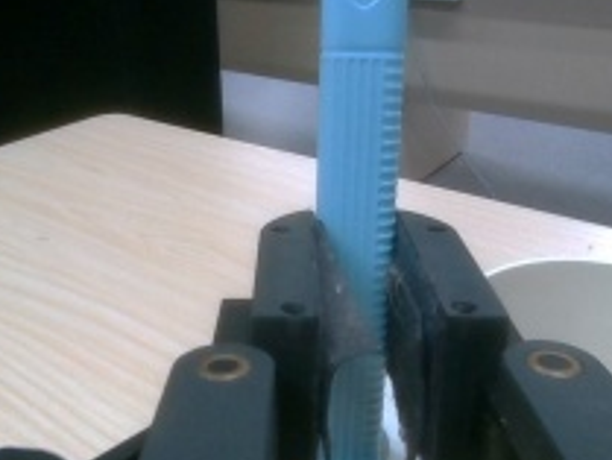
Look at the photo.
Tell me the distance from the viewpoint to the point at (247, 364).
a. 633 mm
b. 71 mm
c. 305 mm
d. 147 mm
b.
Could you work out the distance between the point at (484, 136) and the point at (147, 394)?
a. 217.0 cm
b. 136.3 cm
a.
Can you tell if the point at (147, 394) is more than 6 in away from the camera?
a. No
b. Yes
b.
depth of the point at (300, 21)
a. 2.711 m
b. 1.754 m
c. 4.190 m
b.
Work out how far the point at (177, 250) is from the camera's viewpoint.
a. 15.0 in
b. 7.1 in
a.
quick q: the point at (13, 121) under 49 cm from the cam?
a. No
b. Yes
a.
